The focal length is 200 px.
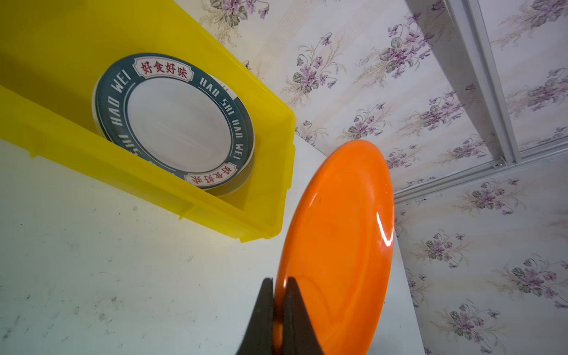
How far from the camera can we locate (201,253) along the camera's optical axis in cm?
28.1

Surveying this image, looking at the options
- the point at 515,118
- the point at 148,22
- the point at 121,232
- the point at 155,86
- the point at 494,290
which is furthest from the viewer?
the point at 494,290

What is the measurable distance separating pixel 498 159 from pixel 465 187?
12.3cm

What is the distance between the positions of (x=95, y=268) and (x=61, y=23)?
0.299m

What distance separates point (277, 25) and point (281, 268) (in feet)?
1.472

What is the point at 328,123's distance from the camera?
58.5cm

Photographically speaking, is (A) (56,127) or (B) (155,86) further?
(B) (155,86)

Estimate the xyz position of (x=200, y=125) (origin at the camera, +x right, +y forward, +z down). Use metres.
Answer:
(-0.118, 0.293, -0.068)

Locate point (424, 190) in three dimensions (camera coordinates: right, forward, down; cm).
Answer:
(58.5, 80.3, 5.8)

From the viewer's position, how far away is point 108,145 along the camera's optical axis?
171mm

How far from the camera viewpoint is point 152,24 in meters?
0.301

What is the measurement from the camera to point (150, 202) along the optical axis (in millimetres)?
261

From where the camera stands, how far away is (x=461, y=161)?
0.695 meters

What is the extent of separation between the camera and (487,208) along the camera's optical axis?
2.190 ft

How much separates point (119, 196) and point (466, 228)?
96.4 cm

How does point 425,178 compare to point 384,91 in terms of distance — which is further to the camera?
point 425,178

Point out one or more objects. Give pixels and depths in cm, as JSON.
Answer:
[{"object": "orange plate", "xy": [338, 246], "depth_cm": 13.4}, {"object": "yellow plastic bin", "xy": [46, 55], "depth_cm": 24.0}]

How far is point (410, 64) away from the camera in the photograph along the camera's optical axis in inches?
18.10
